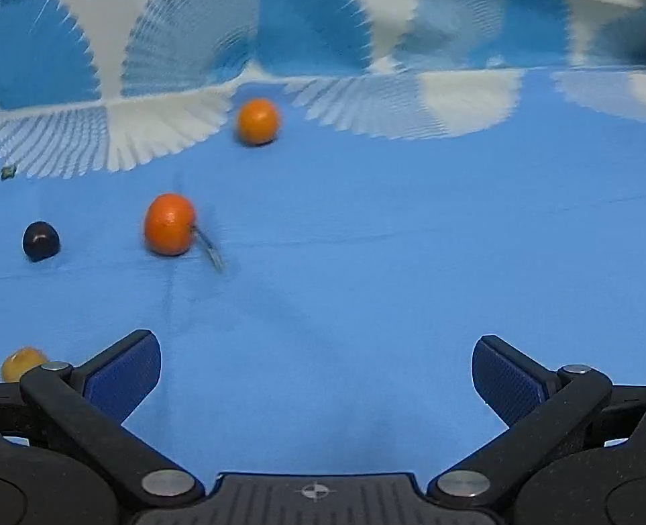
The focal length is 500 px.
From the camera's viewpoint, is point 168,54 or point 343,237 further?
point 168,54

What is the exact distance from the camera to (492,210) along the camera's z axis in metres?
0.353

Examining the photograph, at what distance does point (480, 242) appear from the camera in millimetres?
329

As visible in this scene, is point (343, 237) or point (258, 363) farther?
point (343, 237)

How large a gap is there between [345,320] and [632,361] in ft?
0.569

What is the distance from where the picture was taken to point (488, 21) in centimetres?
52.2

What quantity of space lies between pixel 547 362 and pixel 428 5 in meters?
0.410

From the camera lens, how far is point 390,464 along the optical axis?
8.57 inches

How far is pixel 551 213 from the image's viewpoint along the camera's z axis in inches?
13.86

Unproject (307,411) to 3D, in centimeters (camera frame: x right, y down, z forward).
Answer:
(-0.7, 7.3, 23.9)

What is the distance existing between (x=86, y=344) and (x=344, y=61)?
39.1 centimetres

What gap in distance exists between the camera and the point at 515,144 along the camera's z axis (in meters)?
0.420

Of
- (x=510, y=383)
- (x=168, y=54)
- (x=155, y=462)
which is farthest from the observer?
(x=168, y=54)

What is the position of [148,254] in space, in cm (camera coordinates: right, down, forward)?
(-11.4, -0.4, 31.6)

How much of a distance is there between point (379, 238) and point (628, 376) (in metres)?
0.182

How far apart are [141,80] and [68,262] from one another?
0.244 m

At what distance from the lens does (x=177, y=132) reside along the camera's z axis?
422mm

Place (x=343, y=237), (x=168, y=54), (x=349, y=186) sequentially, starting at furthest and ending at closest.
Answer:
(x=168, y=54)
(x=349, y=186)
(x=343, y=237)

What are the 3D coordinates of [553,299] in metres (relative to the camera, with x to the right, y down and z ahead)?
(0.143, 0.025, 0.291)

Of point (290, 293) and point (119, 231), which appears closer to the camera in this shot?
point (290, 293)

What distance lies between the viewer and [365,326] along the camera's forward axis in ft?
0.912

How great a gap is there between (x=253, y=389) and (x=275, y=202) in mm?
153

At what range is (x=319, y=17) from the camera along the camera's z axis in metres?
0.471
